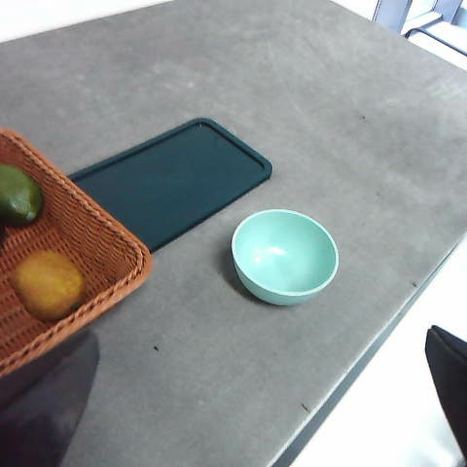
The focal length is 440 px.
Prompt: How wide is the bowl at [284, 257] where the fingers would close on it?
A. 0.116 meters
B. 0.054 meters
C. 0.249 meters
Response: A

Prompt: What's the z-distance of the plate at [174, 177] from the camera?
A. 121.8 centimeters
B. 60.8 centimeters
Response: B

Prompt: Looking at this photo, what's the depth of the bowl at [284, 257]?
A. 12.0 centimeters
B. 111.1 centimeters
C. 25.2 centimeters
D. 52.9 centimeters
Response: D

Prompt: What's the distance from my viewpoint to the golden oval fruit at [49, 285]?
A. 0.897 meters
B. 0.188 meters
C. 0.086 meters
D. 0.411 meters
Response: D

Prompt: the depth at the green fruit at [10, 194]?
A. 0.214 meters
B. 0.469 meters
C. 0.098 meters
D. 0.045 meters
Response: B

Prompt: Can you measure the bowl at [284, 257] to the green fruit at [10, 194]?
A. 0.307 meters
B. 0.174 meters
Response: A

